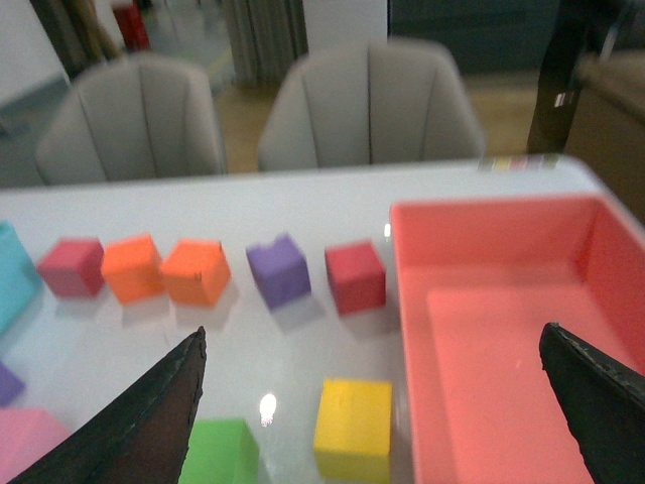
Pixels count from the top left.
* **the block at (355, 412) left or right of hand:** Right
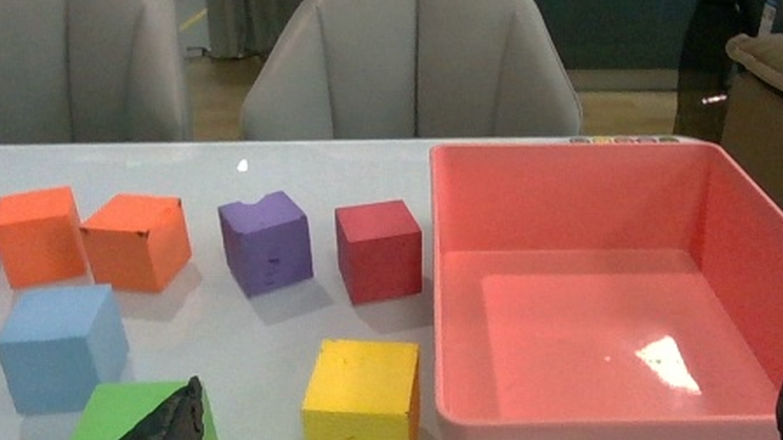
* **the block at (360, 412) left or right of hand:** Left
